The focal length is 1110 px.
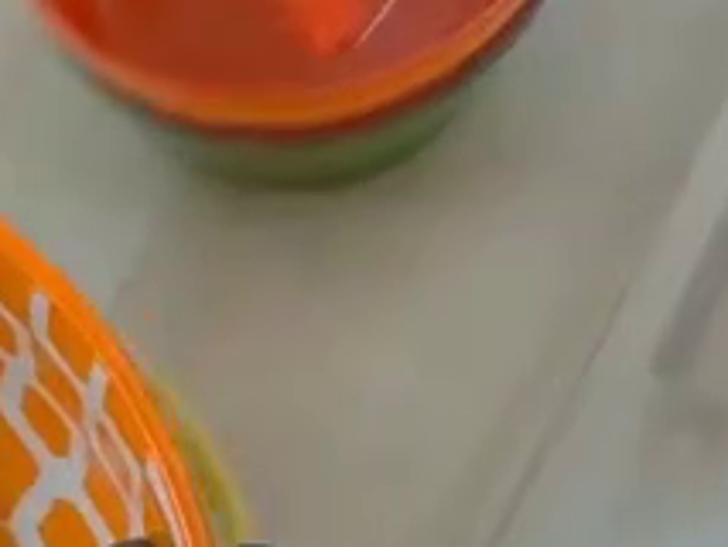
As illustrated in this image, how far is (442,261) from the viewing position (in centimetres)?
27.6

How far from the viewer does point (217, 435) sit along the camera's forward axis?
262mm

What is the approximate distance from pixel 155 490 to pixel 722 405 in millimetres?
347

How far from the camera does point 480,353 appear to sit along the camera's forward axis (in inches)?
10.63

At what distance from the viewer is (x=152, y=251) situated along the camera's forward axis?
275mm

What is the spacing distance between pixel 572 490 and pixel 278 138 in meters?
0.221

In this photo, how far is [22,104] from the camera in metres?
0.287

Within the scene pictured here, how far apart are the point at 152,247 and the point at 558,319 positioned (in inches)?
3.84

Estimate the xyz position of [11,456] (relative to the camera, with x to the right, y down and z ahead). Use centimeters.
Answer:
(-4.6, 2.4, 13.8)

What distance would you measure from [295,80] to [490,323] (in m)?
0.072

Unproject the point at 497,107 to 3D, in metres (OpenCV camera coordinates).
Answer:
(0.030, -0.039, 0.289)

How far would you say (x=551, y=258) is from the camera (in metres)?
0.277

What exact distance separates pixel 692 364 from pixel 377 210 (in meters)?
0.185

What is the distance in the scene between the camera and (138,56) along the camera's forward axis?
0.265 metres

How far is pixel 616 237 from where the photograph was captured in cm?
28.0

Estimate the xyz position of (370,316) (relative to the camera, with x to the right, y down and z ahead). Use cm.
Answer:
(0.0, 1.0, 27.2)

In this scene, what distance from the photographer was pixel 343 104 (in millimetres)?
225

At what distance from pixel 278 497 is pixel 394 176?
0.083m
